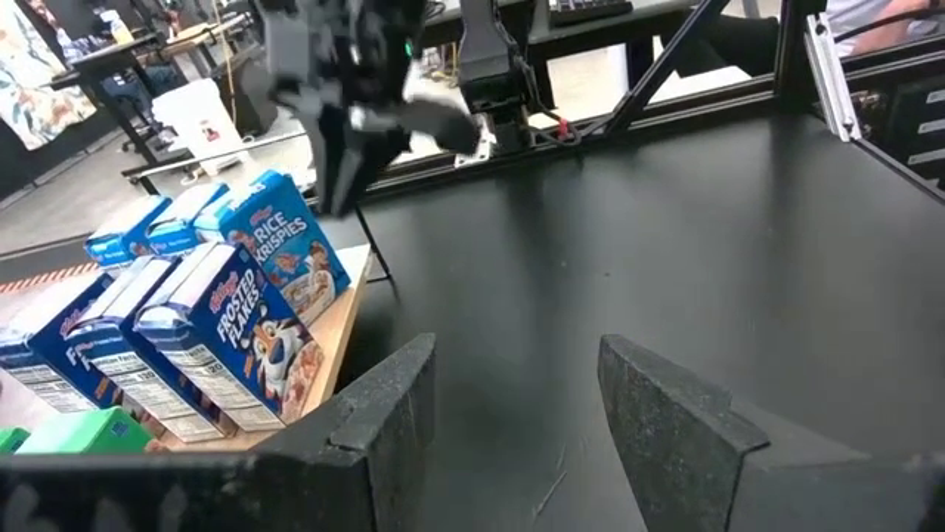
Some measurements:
If the gripper heads right from where it is now, is it moving away from the green carton at pixel (99, 430)? (Y/N)

Y

Which horizontal direction must the blue cereal carton at pixel (260, 219) itself travel to be centred in the picture?

right

Which way does the green carton at pixel (99, 430) need to move relative to the camera to reach the blue cereal carton at pixel (260, 219), farther or closer?

farther

Gripper stays still; the blue cereal box at pixel (217, 319) moves. Left or right in the image to align?

right

From the blue cereal box at pixel (217, 319), is the green carton at pixel (99, 430) down or up in the frame?

down

